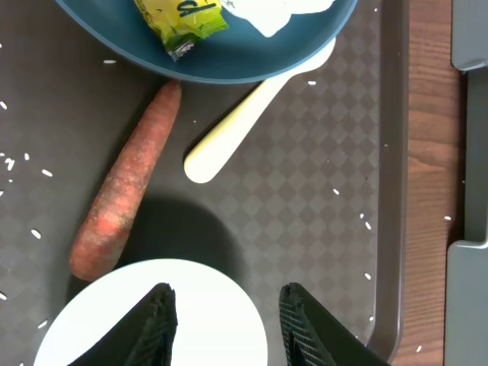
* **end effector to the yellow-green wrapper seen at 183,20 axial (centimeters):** 15.2
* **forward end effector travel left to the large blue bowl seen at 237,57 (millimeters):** 142
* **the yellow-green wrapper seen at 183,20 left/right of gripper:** left
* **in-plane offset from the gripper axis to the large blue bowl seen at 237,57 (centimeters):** 0.8 right; 5.3 up
